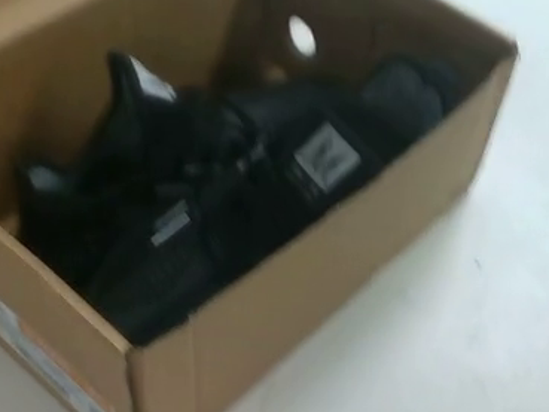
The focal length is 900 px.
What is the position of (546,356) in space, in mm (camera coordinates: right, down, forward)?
(170, 94, 558)

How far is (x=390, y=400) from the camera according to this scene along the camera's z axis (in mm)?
531

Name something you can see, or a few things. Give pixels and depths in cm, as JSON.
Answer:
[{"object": "orange-and-white label", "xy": [49, 365], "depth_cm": 48.8}]

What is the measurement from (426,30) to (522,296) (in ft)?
0.608

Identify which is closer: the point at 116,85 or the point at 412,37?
the point at 116,85

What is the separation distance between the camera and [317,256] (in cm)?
48.9

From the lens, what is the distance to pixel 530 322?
0.575 metres

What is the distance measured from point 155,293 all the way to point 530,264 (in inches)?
10.52

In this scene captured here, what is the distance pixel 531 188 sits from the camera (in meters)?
0.657

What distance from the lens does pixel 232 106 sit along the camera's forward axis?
595 mm

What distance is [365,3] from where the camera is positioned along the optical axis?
2.030ft

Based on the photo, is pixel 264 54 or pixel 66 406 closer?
pixel 66 406

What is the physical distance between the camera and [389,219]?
0.544 metres

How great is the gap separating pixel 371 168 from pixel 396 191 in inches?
1.58

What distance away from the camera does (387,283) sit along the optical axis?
1.940ft

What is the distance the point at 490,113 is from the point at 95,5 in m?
0.256

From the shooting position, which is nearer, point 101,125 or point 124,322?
point 124,322

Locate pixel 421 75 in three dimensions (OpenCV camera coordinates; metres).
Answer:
(0.089, -0.079, 0.551)
